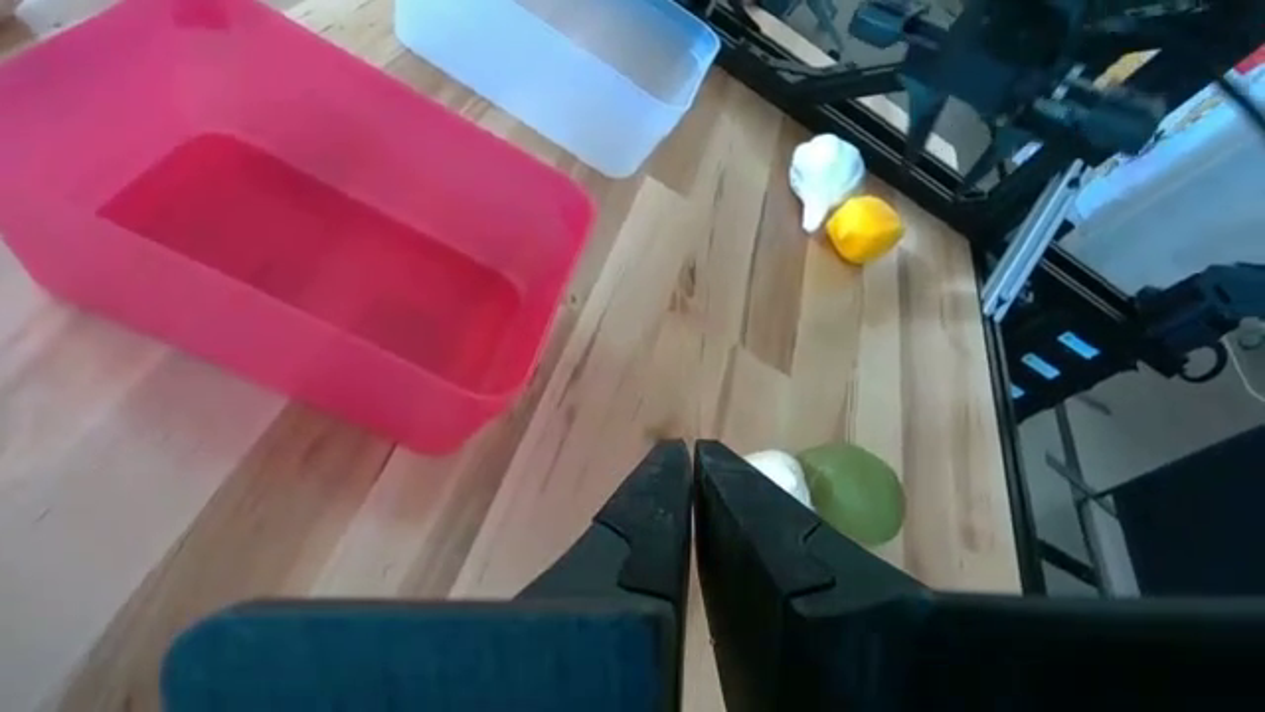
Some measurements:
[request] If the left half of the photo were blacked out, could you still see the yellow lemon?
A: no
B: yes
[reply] B
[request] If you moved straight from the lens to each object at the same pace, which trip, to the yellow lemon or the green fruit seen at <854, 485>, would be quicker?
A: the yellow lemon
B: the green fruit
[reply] B
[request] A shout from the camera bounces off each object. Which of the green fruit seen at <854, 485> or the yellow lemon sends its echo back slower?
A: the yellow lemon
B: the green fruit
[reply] A
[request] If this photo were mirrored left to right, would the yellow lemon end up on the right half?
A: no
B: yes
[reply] A
